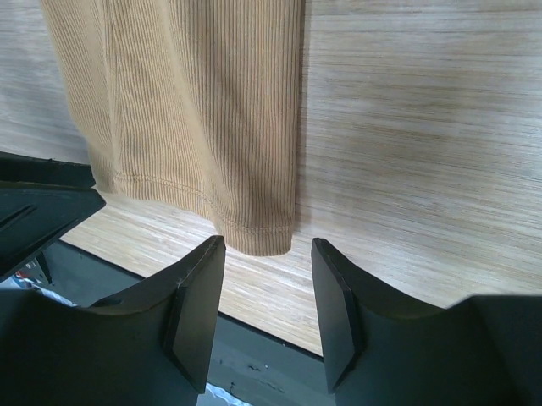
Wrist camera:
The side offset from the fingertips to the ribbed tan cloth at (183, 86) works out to 3.8 cm left.
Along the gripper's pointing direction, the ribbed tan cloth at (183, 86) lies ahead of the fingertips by 5.3 cm.
